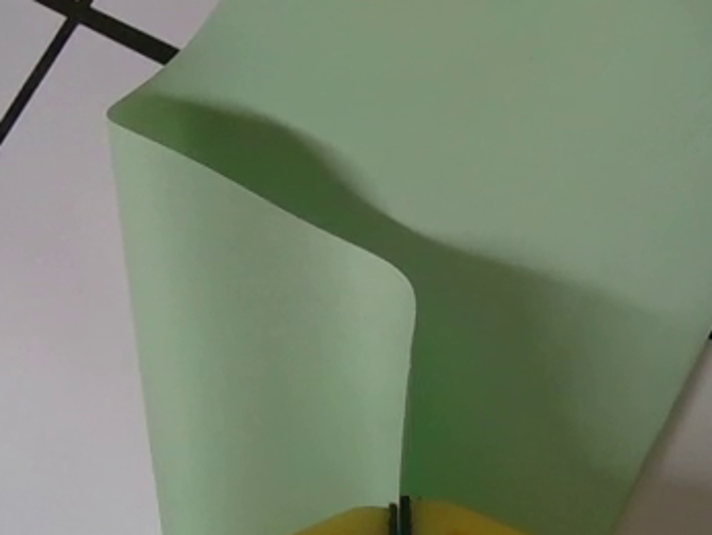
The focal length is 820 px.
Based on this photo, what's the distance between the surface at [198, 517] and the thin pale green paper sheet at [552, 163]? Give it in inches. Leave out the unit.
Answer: 2.8
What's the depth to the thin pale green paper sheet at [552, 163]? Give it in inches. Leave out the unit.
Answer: 4.4
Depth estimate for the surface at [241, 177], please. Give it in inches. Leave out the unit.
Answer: 5.2
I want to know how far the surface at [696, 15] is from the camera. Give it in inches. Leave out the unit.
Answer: 4.3
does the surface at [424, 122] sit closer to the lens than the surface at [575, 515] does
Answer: no
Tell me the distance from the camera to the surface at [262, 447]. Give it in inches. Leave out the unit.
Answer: 4.5
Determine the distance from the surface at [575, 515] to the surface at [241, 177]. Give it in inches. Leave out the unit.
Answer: 2.8
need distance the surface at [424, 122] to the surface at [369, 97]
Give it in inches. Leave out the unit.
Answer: 0.4
